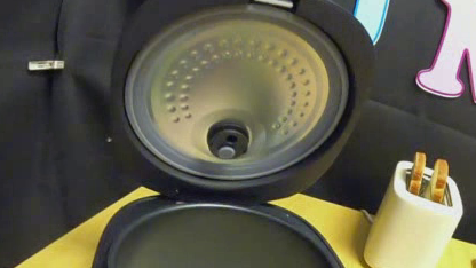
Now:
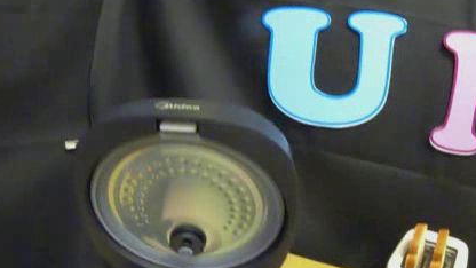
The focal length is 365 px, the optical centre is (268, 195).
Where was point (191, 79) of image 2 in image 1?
hidden
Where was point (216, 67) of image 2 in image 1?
out of view
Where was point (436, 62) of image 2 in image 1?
[430, 11]
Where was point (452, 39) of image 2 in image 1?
out of view
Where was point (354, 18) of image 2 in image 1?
out of view
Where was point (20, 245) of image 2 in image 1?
out of view
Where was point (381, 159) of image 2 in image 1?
[368, 96]
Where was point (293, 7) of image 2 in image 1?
out of view
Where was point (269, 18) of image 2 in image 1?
out of view
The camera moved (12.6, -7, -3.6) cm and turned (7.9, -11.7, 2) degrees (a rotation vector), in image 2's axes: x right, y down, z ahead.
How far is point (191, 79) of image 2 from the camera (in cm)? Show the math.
Match in image 1: hidden, so can't triangulate
Depth ≈ 89.1 cm
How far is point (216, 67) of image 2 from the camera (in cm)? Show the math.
Match in image 1: out of view, so can't triangulate
Depth ≈ 87.6 cm
